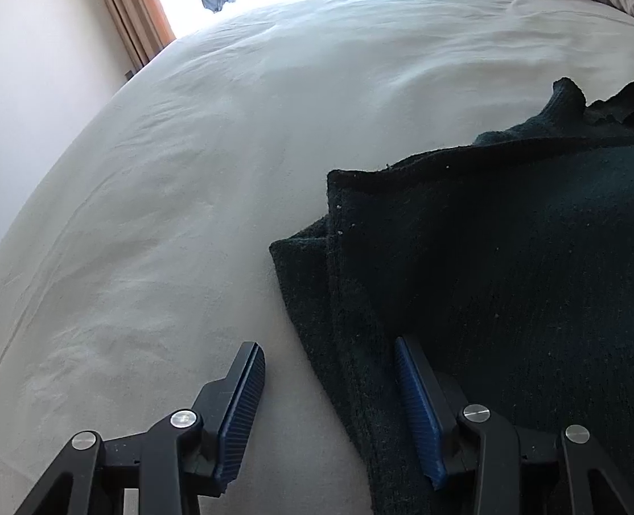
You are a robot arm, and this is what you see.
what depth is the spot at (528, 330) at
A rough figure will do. 11 centimeters
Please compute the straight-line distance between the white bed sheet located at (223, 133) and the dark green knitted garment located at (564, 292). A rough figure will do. 26 centimeters
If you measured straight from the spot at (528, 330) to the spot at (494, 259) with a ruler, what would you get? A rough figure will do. 3 centimeters
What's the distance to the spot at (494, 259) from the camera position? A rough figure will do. 13 centimeters
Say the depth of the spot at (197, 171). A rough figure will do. 24 centimeters
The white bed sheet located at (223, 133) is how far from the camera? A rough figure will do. 27 centimeters
